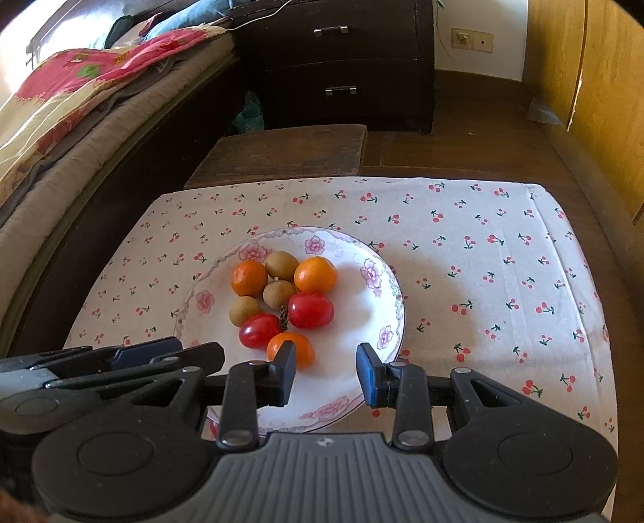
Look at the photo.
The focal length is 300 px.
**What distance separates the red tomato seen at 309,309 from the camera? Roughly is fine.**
22 centimeters

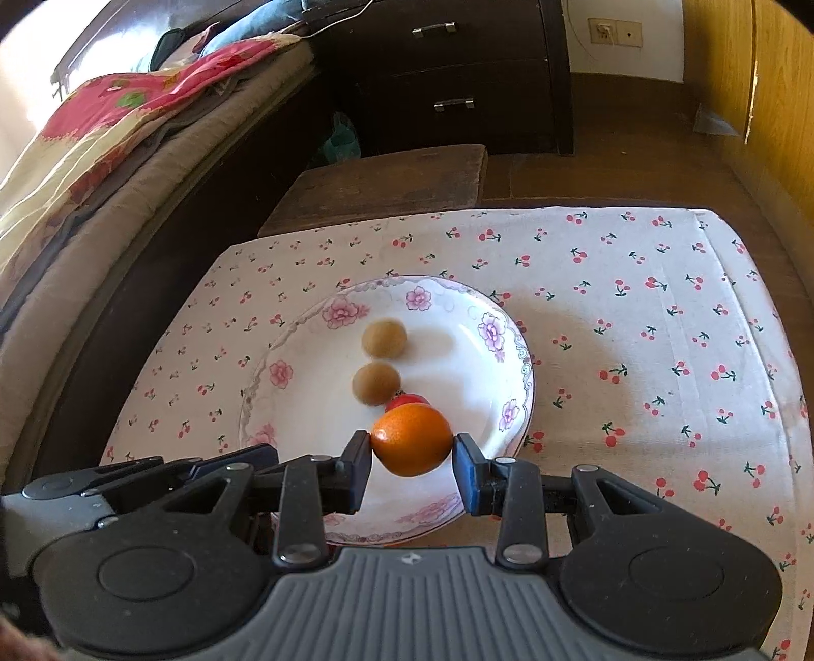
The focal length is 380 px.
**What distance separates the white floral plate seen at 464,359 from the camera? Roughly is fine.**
24 centimeters

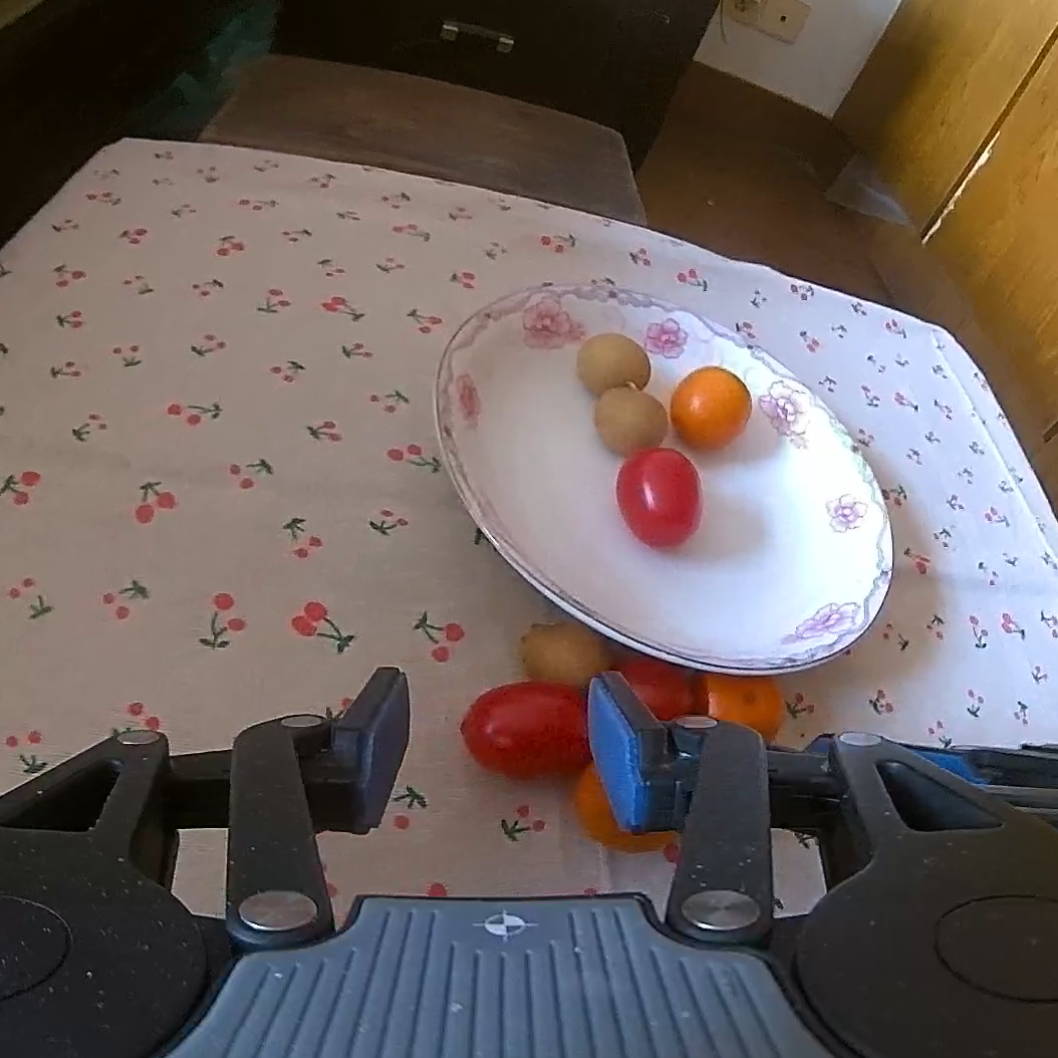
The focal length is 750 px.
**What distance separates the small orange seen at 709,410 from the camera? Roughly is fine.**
29 centimeters

